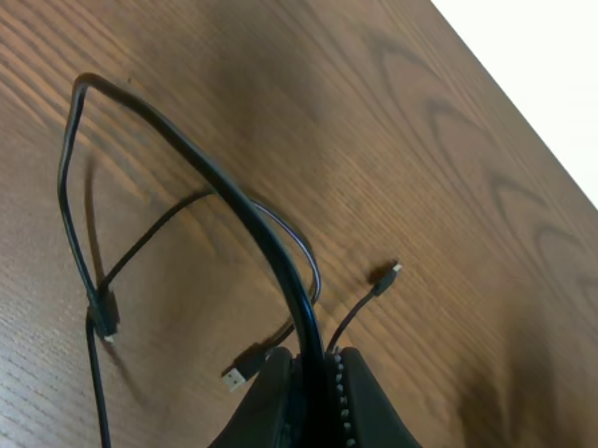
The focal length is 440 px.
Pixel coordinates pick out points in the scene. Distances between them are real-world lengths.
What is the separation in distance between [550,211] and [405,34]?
0.278 metres

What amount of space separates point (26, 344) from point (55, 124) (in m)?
0.138

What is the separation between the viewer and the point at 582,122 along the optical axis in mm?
467

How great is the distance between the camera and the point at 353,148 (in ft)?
1.266

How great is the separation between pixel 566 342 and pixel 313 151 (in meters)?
0.394

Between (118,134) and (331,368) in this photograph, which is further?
(118,134)

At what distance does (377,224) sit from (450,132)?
0.140m

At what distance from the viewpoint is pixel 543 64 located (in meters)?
0.439

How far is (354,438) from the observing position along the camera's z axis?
0.062 m

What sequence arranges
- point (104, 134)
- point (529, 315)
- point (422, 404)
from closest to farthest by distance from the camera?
1. point (104, 134)
2. point (422, 404)
3. point (529, 315)

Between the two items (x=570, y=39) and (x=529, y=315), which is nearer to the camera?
(x=570, y=39)

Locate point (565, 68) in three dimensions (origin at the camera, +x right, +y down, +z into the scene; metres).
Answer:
(0.274, -0.160, 0.429)

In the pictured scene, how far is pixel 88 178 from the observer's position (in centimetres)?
28.8

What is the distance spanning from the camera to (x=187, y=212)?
0.316 metres

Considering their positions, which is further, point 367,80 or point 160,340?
point 367,80

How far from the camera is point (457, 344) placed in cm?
42.3

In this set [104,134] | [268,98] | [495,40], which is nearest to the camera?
[104,134]

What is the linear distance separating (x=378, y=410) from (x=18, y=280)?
0.270m

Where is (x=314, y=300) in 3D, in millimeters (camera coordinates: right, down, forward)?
(13, 62, 354)

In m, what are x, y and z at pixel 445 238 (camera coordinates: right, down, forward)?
(0.146, 0.014, 0.427)

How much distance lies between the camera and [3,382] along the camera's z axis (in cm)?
26.0

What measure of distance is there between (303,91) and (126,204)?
0.172 m

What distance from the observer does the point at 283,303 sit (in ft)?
1.126
